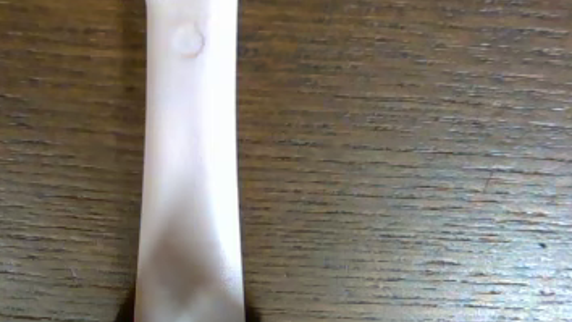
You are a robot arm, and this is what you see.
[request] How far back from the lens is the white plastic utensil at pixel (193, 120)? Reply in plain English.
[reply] Around 78mm.
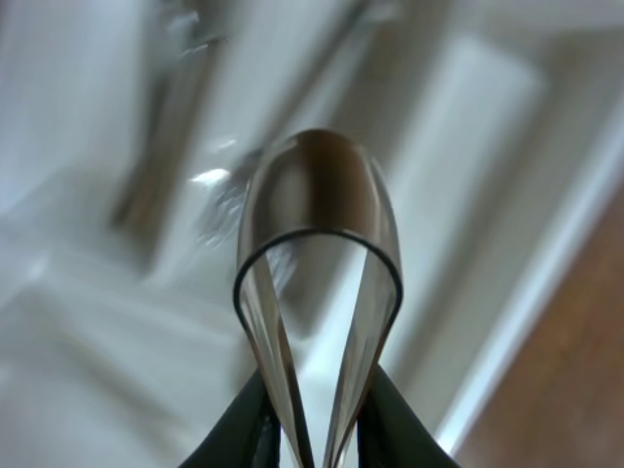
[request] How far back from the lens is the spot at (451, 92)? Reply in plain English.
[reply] Around 265mm.
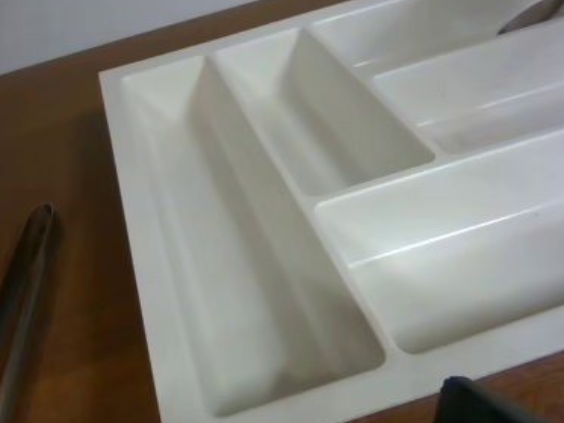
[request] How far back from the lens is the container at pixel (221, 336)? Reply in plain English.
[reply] Around 257mm.
